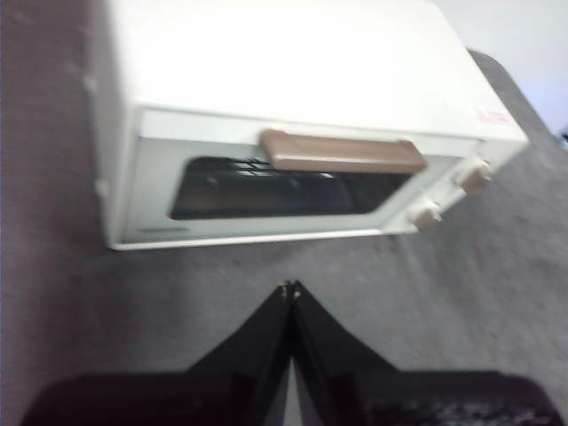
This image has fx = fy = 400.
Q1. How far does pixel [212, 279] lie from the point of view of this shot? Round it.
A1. 0.40 meters

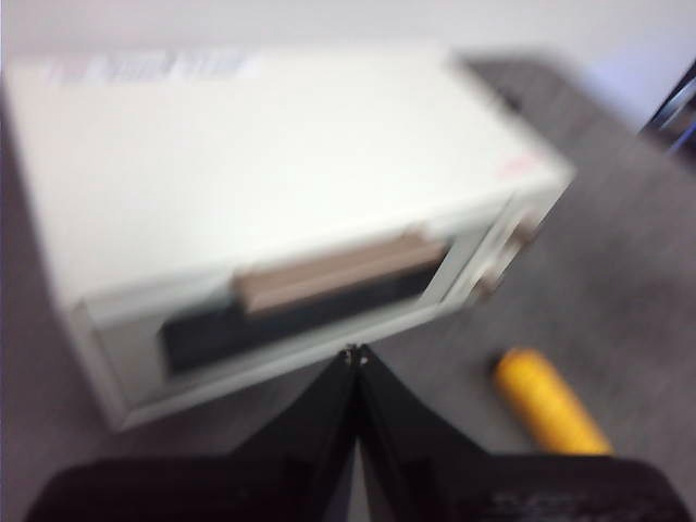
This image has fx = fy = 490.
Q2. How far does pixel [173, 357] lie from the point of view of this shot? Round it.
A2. 0.32 meters

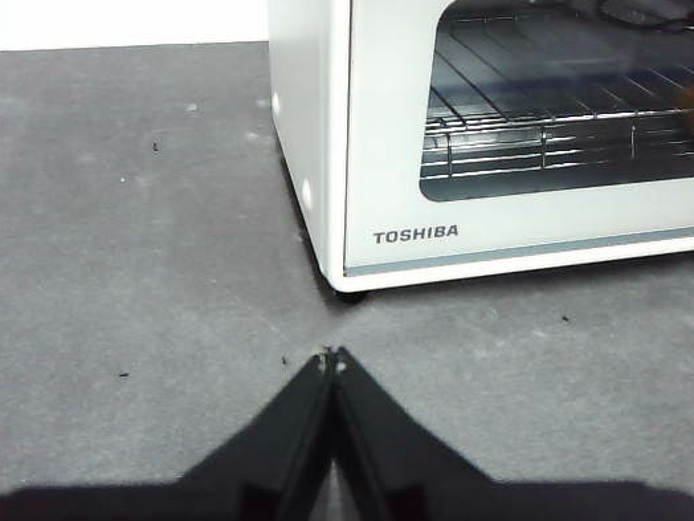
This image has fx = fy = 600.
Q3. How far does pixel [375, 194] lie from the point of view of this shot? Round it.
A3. 0.26 meters

